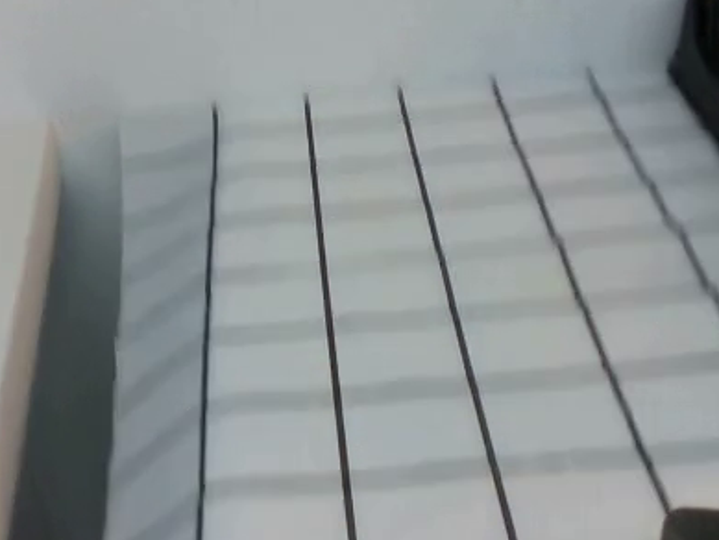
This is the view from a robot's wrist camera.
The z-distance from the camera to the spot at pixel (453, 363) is 17.1 inches.
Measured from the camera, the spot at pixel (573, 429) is 15.8 inches away.
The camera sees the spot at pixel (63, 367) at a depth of 25.8 inches.
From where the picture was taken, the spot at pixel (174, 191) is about 21.8 inches away.
